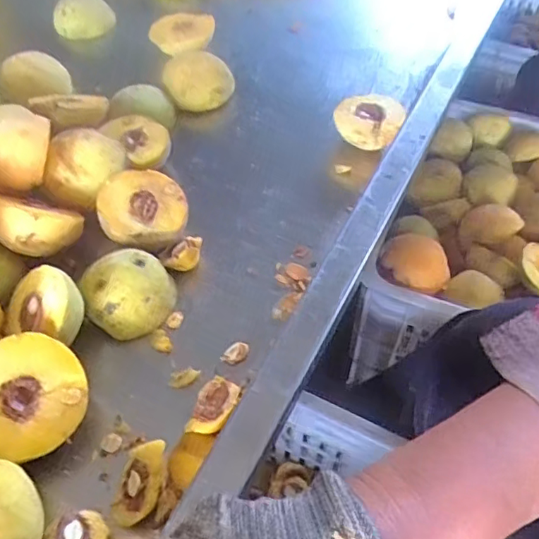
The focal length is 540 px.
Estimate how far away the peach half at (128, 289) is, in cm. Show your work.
Opposite edges: (90, 320), (162, 265)
Actual size ~ 6.6 cm
Size in the image = sqrt((162 - 90)**2 + (320 - 265)**2) = 91 px
Distance from the camera = focal length * actual size / size in the image = 540 * 6.6 / 91 = 39.2 cm
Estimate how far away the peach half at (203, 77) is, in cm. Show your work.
Opposite edges: (161, 80), (235, 80)
Actual size ~ 7.4 cm
Size in the image = 235 - 161 = 74 px
Distance from the camera = focal length * actual size / size in the image = 540 * 7.4 / 74 = 54.0 cm
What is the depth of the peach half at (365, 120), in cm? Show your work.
Opposite edges: (333, 118), (405, 118)
Actual size ~ 6.7 cm
Size in the image = 405 - 333 = 72 px
Distance from the camera = focal length * actual size / size in the image = 540 * 6.7 / 72 = 50.2 cm
